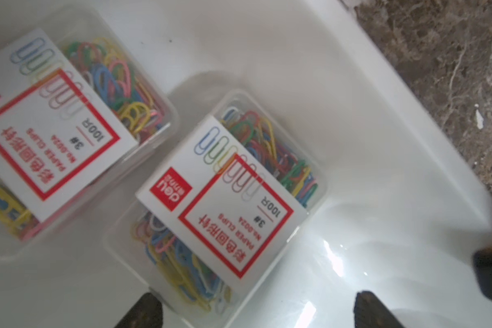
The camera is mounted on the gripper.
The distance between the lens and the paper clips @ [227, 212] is 9.5 centimeters.
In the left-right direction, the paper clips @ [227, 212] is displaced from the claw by 1.0 centimeters left.
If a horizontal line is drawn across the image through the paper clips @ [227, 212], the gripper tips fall below it.
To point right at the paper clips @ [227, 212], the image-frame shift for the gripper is up.
